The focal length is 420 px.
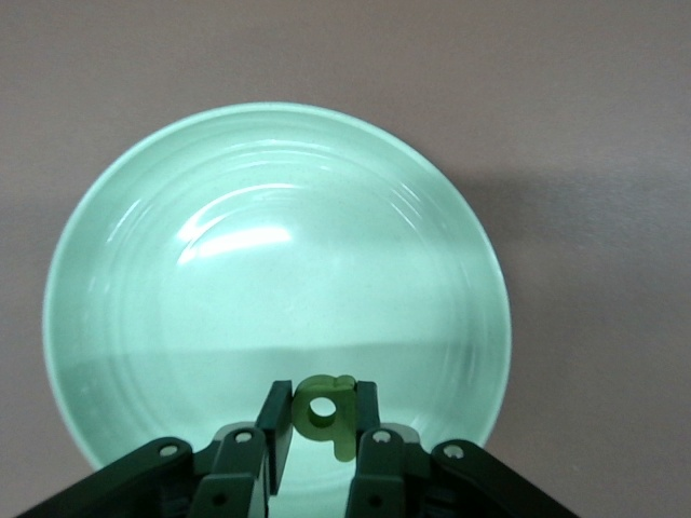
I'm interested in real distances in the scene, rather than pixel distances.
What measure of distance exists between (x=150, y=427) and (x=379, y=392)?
4.39 inches

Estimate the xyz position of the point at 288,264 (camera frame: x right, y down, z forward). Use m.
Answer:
(-0.028, 0.001, 0.195)

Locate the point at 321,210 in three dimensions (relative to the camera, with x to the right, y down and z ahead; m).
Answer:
(-0.013, -0.024, 0.191)

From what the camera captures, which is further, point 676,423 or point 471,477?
point 676,423

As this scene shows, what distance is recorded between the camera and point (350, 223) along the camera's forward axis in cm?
19.1

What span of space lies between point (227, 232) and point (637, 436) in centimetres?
22.2

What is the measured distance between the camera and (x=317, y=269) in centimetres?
19.5

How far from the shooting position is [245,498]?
0.086 m

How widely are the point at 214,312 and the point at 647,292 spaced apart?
0.205 metres

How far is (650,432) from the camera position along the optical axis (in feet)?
0.669

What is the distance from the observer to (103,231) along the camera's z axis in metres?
0.181

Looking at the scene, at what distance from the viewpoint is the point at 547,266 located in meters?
0.195

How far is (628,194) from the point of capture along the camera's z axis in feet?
0.624

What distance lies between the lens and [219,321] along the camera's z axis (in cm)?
19.9

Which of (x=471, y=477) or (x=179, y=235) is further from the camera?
(x=179, y=235)

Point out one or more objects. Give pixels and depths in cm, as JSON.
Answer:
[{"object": "green plate", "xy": [130, 271], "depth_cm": 19.2}]
